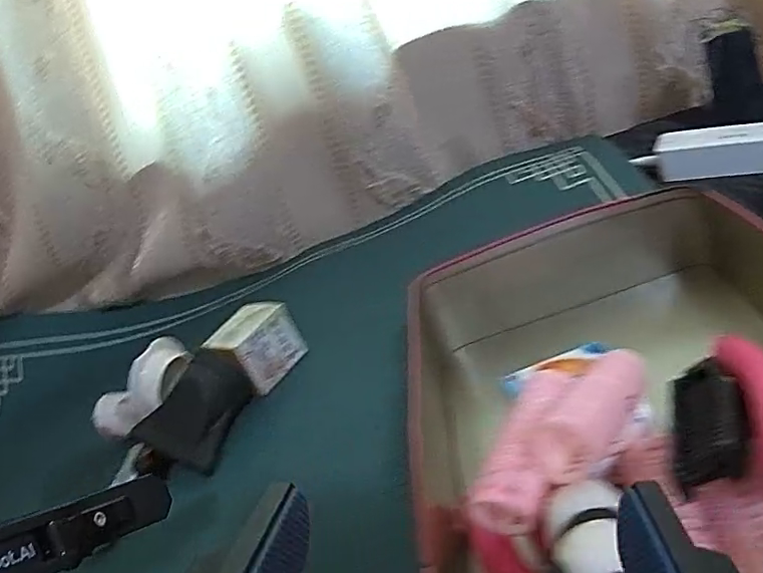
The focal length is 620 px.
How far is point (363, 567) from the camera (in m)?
0.267
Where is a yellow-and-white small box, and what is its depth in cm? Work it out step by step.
Location: (264, 341)
Opposite edges: (232, 315), (290, 369)
Size in the image = √((290 − 232)² + (369 − 315)²) = 79 px
Physical size ≈ 5.8 cm
Distance = focal length × physical size ÷ size in the image = 620 × 5.8 ÷ 79 = 45.5 cm
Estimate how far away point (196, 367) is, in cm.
39.4
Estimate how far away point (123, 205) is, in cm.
55.5
